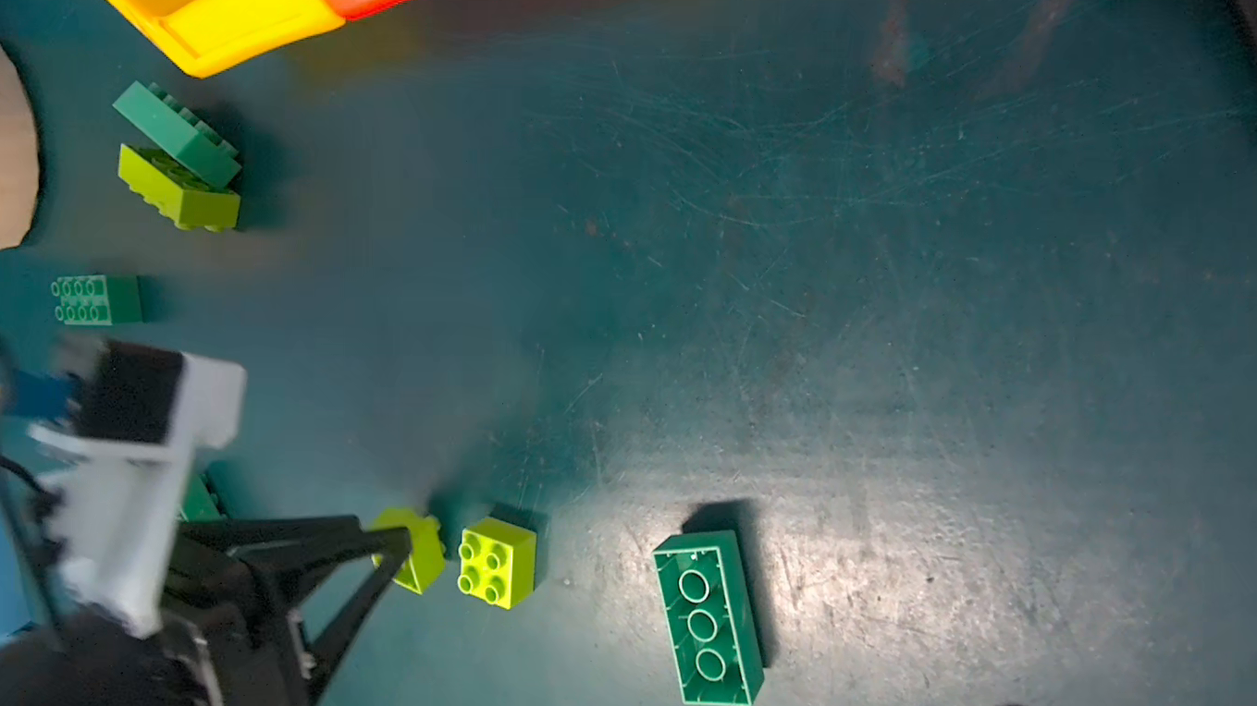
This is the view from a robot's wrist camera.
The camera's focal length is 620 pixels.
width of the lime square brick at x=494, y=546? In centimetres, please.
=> 3.6 cm.
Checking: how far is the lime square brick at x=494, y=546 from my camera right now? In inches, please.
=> 11.9 in.
